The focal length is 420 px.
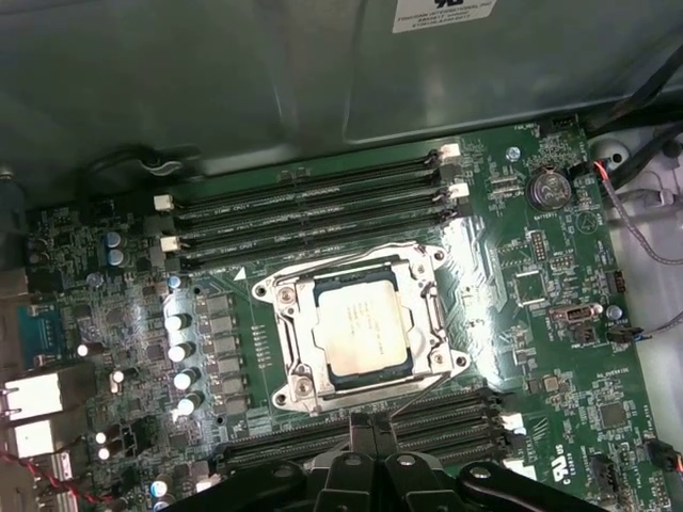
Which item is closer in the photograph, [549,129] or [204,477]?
[204,477]

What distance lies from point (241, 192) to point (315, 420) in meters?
0.122

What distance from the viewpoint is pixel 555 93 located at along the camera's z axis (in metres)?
0.204

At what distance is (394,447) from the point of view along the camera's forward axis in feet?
0.410

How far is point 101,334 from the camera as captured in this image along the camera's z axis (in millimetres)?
212

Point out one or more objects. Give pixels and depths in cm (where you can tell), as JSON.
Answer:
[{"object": "cpu cover", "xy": [427, 280], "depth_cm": 21.6}, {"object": "thin wire locking lever", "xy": [422, 394]}]

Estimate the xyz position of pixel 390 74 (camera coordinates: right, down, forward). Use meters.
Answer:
(0.018, -0.069, 0.154)

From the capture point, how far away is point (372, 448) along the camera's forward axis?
0.125 meters

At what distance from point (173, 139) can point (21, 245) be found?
10.3 cm

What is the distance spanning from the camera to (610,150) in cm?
24.6

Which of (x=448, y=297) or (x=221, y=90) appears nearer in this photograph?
(x=221, y=90)

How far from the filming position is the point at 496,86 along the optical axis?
183 millimetres

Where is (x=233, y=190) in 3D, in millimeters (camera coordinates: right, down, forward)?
(-57, -37, 220)

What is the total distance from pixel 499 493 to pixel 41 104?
17.4cm

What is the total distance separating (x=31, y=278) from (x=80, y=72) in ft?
0.379

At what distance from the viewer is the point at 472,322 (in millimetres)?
221

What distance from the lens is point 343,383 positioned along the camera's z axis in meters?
0.212
